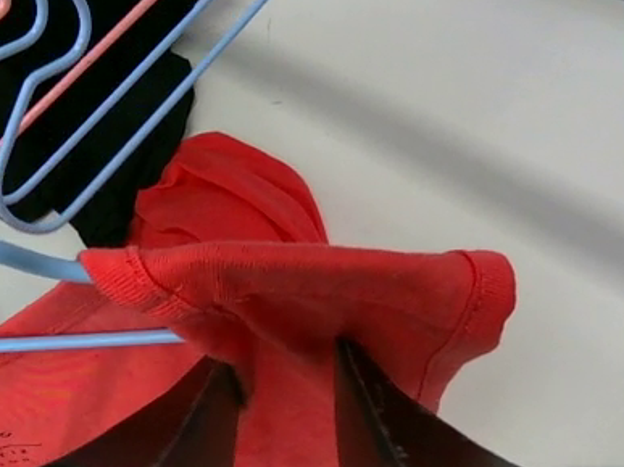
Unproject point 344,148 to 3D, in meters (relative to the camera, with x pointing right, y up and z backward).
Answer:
(0.029, 0.078, -0.593)

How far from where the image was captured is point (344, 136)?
1.975ft

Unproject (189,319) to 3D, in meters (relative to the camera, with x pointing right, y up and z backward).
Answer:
(-0.026, -0.019, -0.133)

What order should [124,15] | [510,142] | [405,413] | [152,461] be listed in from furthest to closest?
[124,15] > [510,142] > [405,413] > [152,461]

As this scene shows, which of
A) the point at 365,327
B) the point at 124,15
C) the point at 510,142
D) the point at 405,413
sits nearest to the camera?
the point at 405,413

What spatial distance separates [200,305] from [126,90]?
0.570m

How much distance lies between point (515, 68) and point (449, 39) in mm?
76

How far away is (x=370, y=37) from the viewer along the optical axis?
666 millimetres

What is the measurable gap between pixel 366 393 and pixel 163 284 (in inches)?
1.84

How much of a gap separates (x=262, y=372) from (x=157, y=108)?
529 millimetres

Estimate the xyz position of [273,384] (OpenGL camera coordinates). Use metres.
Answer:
(-0.010, -0.040, -0.164)

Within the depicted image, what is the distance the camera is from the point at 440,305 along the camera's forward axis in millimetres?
140

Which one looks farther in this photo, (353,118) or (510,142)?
(353,118)

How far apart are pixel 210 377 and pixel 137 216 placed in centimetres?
48.0

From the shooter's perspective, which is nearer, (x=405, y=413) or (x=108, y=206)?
(x=405, y=413)

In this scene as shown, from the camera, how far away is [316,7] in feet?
2.341

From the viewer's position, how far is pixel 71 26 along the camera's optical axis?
1.878 ft

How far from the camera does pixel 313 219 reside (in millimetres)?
556

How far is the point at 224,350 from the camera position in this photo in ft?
0.470

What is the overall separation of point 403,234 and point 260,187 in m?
0.135

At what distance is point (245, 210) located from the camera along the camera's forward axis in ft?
1.803

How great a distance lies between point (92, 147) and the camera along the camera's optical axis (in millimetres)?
637
